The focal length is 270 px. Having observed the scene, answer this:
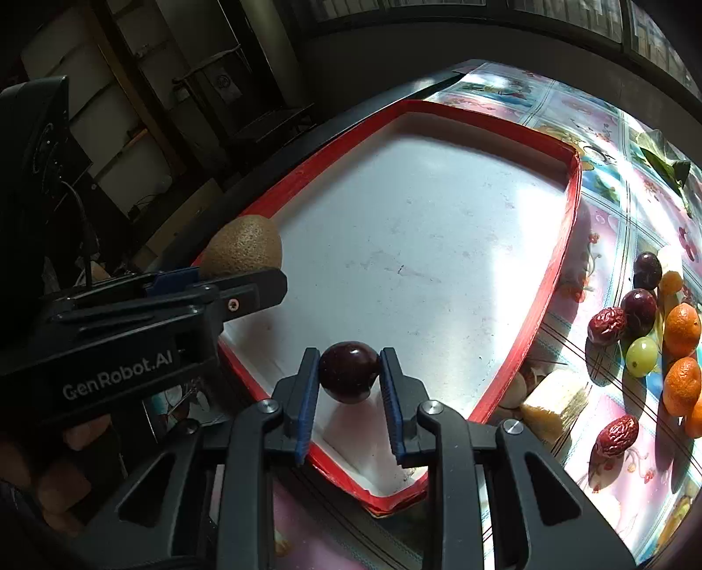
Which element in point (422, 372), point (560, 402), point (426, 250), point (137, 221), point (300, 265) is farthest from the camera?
point (137, 221)

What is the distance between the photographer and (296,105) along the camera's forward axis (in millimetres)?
1488

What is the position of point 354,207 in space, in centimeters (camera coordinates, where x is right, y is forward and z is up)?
(0.5, 20.6, 6.4)

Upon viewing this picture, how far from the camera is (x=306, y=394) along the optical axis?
0.089 meters

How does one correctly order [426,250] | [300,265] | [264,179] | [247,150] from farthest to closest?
[247,150] → [264,179] → [300,265] → [426,250]

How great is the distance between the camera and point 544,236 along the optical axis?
0.484 feet

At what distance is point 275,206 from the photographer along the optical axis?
213 millimetres

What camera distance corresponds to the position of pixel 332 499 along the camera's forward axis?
0.343 ft

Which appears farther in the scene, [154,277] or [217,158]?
[217,158]

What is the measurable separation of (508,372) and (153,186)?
2.057 metres

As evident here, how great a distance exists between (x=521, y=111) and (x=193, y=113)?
5.321 feet

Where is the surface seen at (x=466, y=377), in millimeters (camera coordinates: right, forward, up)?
(59, 121, -44)

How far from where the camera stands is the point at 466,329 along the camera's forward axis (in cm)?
13.3

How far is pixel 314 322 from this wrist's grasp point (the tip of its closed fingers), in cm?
4.1

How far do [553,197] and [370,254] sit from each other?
15.8cm

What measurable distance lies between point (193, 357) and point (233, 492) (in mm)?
40

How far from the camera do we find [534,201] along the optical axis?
164mm

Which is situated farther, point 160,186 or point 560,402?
point 160,186

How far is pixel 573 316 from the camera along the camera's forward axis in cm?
11.9

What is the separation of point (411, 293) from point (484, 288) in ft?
0.142

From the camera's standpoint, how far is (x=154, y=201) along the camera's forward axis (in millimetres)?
1471

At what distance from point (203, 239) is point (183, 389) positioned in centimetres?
14.8

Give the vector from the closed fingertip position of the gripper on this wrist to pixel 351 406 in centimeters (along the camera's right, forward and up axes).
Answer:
(0.1, 0.0, -2.3)

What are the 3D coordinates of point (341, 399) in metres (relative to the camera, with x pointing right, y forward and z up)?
(-0.003, 0.116, -0.050)

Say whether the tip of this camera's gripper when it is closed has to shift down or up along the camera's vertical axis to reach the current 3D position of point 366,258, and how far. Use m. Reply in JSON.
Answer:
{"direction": "up", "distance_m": 0.057}

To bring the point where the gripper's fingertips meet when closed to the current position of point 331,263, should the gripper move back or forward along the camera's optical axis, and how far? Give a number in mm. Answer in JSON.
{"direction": "forward", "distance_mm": 52}

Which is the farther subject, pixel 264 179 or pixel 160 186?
pixel 160 186
